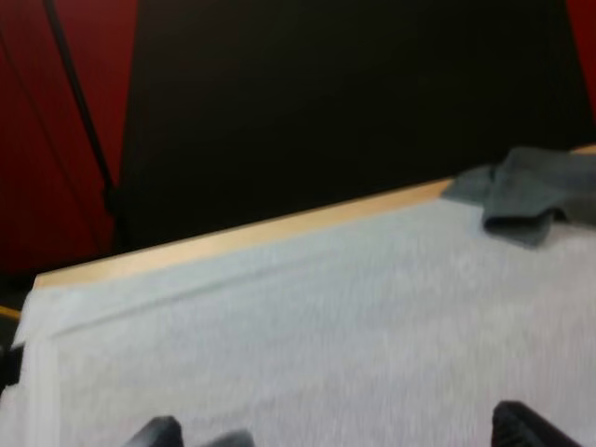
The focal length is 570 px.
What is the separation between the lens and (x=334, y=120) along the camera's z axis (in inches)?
36.68

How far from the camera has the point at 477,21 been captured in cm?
84.8

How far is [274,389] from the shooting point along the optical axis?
1.618 ft

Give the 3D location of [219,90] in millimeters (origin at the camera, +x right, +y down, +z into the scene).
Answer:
(-144, -227, 911)

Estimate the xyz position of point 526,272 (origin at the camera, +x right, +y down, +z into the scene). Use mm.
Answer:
(221, 40, 579)

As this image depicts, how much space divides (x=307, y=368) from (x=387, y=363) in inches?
2.80

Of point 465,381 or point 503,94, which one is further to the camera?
point 503,94

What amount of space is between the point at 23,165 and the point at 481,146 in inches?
36.86

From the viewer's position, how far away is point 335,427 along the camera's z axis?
45.3cm

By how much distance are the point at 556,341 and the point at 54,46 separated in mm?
1005

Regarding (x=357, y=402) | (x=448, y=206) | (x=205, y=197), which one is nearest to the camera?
(x=357, y=402)

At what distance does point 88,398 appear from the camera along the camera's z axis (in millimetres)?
515

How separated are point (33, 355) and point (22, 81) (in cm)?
74.0

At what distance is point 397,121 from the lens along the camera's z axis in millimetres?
925

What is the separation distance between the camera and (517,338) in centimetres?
50.6

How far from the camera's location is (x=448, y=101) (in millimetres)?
904

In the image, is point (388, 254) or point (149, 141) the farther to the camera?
point (149, 141)
